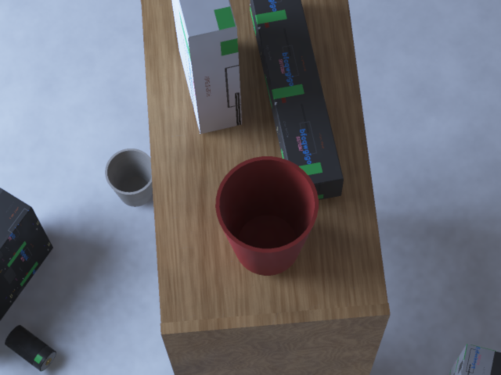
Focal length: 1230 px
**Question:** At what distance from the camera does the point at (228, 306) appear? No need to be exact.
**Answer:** Depth: 1.00 meters.

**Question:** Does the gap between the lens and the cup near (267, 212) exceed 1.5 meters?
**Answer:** No.

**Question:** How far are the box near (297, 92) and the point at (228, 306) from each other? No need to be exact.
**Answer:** Around 0.19 meters, point to point.

